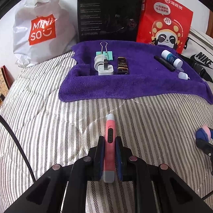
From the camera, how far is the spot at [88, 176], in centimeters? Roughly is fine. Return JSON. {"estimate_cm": 6}
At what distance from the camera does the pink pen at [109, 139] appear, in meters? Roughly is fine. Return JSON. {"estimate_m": 0.11}
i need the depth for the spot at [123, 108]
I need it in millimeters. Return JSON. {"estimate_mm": 155}
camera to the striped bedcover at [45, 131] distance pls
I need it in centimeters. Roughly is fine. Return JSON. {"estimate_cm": 13}
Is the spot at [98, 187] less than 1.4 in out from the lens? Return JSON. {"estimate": false}
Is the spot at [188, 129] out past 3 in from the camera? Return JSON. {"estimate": true}
